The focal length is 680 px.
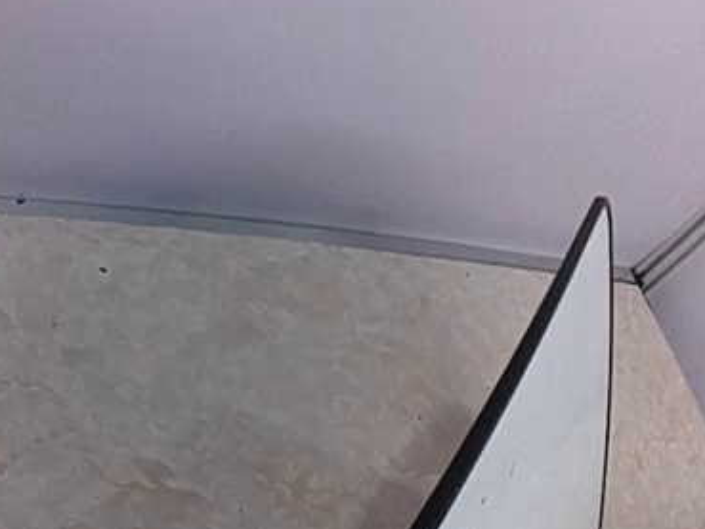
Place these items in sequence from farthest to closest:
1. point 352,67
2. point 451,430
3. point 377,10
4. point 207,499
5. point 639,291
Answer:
point 639,291 > point 451,430 > point 352,67 > point 377,10 > point 207,499

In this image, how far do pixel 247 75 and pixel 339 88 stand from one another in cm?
7.3

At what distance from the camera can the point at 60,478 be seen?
0.35 meters

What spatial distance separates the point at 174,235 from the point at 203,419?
157 mm

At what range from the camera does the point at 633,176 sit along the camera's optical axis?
27.75 inches

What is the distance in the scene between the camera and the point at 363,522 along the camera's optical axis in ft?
1.42

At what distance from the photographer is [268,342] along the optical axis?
49.2 centimetres

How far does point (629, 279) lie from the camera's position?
0.87 meters

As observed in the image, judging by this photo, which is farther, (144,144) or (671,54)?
(671,54)

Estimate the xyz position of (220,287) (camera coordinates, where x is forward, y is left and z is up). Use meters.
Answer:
(0.502, 0.099, -0.017)

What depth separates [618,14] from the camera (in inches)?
19.92

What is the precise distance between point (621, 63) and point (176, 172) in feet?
1.30

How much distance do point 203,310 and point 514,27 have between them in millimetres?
321

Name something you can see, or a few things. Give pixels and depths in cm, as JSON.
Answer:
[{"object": "purple wall", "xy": [247, 25], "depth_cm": 42.9}]

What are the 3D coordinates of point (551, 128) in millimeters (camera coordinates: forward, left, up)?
(602, -185, 126)

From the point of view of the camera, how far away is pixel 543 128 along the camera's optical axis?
0.60 m

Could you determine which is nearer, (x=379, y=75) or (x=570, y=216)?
(x=379, y=75)

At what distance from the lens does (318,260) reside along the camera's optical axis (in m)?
0.57
